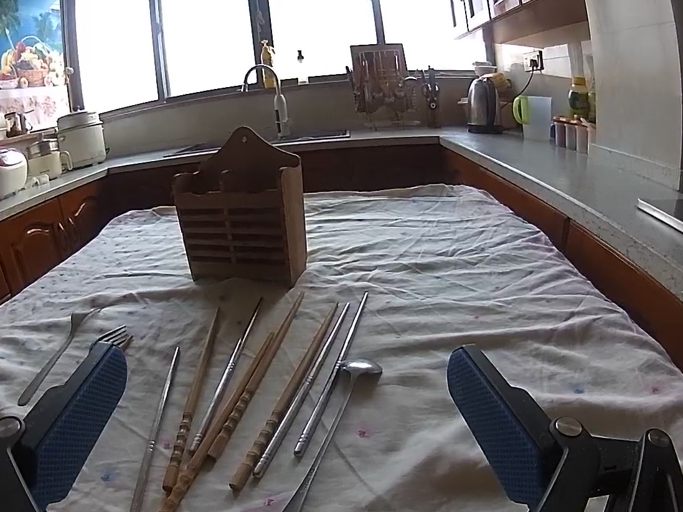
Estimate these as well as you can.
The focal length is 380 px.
the wooden utensil holder span across (cm) = 16
which farther the spoon or the cloth-covered table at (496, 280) = cloth-covered table
lens-to-wooden utensil holder distance (cm) = 45
